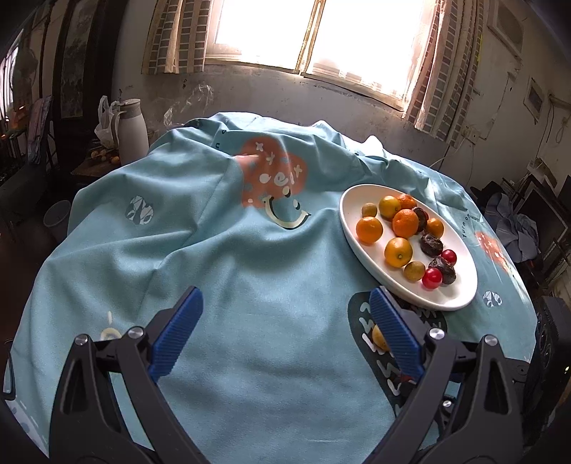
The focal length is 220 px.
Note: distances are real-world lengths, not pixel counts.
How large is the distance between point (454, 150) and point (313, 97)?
87.1 centimetres

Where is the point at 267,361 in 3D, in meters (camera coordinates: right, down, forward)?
(-0.015, 0.109, 0.153)

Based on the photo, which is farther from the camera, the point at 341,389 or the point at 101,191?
the point at 101,191

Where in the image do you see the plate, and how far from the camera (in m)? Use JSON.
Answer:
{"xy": [464, 286], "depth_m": 0.238}

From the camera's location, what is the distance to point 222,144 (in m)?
0.338

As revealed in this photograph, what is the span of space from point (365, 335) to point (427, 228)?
23.3 centimetres

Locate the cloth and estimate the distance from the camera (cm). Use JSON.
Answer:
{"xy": [221, 271], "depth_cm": 19.8}

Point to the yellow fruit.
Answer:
(378, 337)

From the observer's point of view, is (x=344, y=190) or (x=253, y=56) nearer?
(x=344, y=190)

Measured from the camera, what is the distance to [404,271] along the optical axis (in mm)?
244

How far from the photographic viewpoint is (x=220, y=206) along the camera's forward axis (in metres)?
0.240

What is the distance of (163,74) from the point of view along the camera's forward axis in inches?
32.72

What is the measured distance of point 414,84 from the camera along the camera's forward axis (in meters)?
0.723

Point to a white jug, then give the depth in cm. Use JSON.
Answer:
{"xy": [132, 130], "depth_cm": 61.4}

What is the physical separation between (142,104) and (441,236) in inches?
57.33

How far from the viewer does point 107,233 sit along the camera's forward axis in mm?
189

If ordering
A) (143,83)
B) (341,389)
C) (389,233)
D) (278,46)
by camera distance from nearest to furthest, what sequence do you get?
(341,389) → (389,233) → (278,46) → (143,83)

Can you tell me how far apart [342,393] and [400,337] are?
114mm

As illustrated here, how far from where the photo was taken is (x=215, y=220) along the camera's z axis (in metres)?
0.232

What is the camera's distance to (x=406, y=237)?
30.1 cm

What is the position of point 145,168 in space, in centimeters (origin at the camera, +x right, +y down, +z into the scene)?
(-20.1, -8.4, 26.2)
